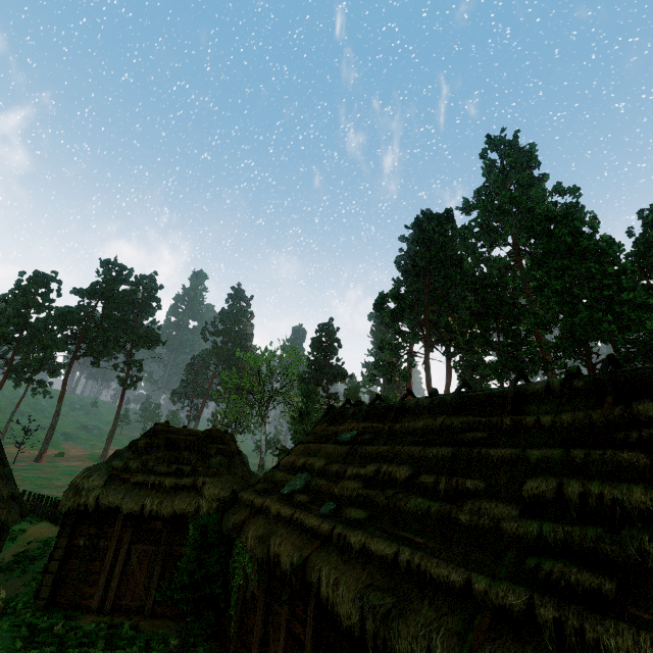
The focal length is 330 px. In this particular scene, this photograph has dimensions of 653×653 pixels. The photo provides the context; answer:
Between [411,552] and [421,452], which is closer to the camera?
[411,552]

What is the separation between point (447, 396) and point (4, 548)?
84.8 feet

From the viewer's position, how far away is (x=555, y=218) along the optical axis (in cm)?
3238

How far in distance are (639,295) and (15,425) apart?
339 ft

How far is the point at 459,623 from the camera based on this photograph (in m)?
4.40

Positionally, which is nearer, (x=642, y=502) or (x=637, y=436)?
(x=642, y=502)

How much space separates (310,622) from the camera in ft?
22.7

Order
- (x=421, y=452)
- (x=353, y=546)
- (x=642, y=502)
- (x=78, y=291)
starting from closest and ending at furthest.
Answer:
(x=642, y=502) → (x=353, y=546) → (x=421, y=452) → (x=78, y=291)

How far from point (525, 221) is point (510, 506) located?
36.7m

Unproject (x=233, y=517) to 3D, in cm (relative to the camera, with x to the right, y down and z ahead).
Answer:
(-320, 656, 1120)

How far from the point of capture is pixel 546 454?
5.92 metres

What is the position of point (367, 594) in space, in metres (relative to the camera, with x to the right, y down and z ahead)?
(0.69, 4.49, 5.47)

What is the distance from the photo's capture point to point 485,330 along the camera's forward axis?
112ft

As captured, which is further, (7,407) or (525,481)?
(7,407)

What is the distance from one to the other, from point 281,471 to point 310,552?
5446 mm

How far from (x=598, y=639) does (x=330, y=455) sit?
8.27 m

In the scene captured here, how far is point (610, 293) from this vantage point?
26.1 m

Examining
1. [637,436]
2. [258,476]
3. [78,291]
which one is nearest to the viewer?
[637,436]

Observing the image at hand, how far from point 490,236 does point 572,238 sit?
20279 millimetres

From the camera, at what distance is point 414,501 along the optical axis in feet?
22.2

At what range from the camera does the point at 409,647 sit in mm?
4637

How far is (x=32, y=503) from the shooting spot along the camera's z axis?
22.5 meters

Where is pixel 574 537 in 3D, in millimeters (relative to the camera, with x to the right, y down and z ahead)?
(3359, 2848, 4414)
